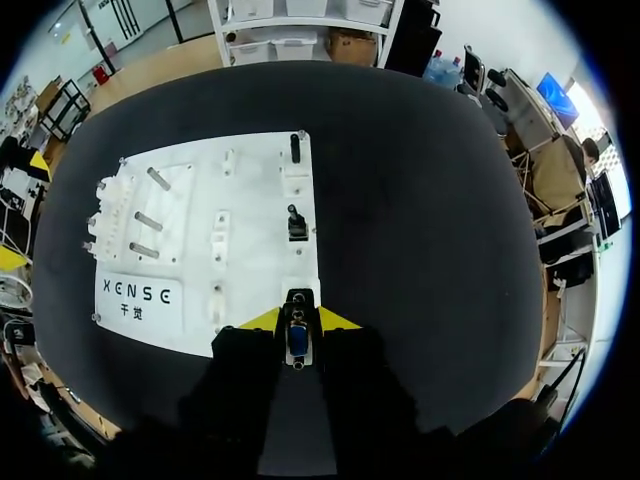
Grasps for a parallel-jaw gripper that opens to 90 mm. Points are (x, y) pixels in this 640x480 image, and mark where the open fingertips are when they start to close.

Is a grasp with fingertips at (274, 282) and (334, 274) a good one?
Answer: No

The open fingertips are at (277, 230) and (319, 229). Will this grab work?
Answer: Yes

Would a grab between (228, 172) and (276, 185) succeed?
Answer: No

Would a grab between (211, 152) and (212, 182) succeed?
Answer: No

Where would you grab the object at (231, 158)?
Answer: [[209, 160], [252, 169]]

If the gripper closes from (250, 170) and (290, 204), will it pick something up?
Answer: No

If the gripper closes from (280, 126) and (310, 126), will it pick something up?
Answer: No

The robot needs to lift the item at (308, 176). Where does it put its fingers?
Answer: [[274, 147], [317, 172]]

